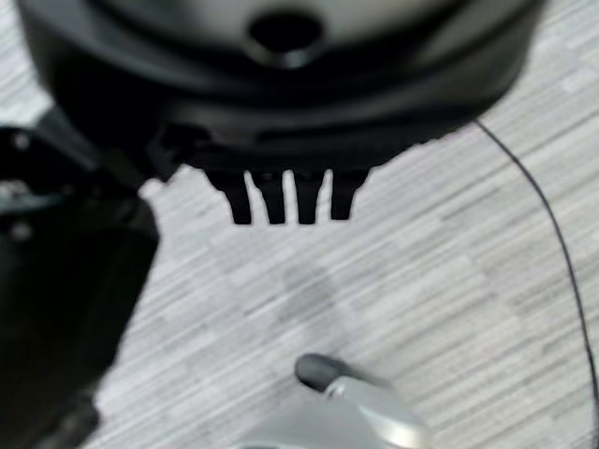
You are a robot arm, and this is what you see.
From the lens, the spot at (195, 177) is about 0.71 m away.
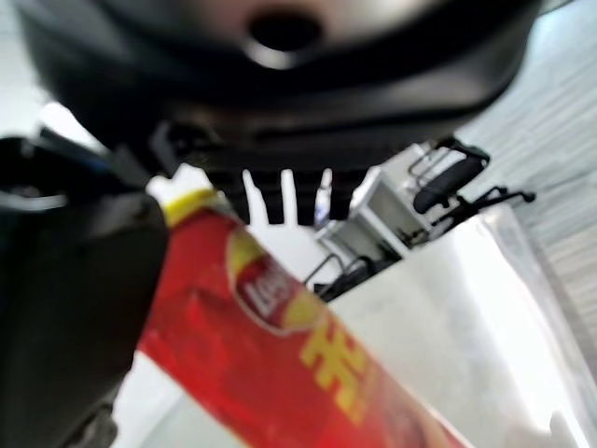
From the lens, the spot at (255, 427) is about 0.08 m away.
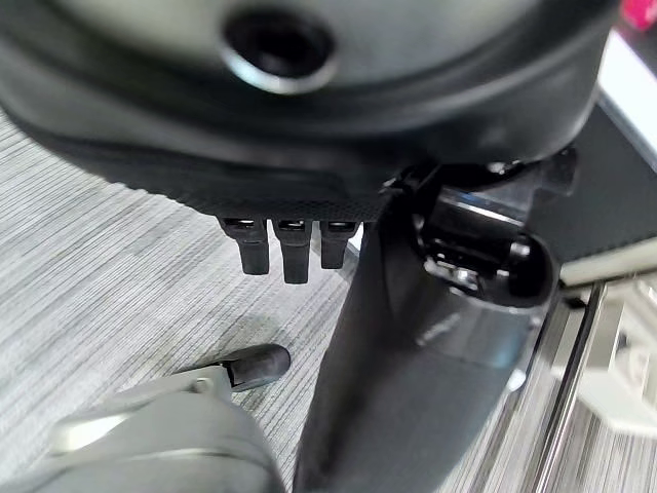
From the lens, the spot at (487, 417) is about 0.07 m away.
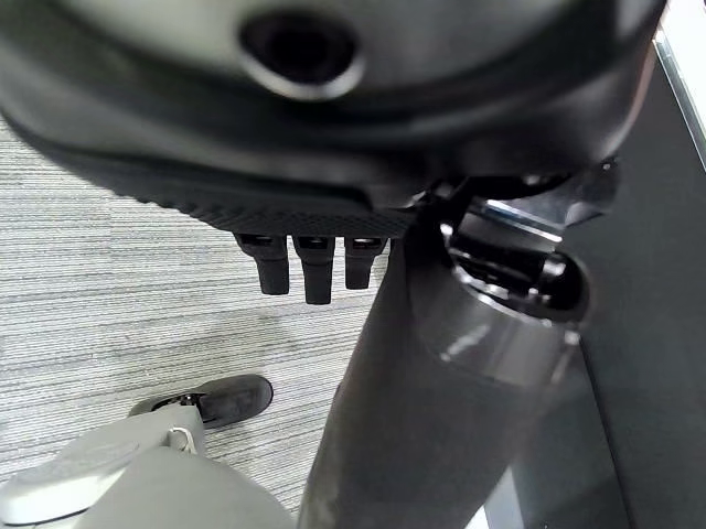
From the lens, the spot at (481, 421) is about 0.07 m away.
